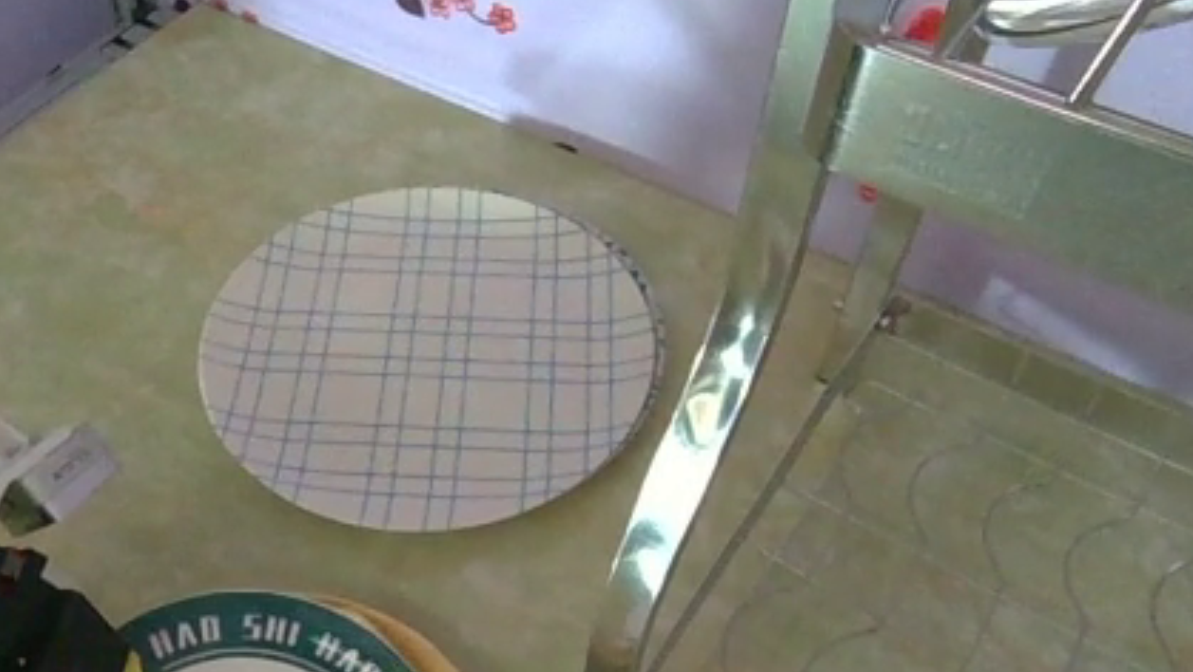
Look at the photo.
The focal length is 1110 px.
**Can you estimate how wide the patterned plate @ (428,357) actually is? (Unit: centimeters) Return JSON.**
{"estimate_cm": 25.6}

**Tell me the distance from the viewpoint to the patterned plate @ (428,357). (Unit: centimeters) Return JSON.**
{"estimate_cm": 62.8}

**Can you tell how far the silver dish rack @ (1003,605) is from the camera? (Unit: centimeters) Return JSON.**
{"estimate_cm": 53.8}

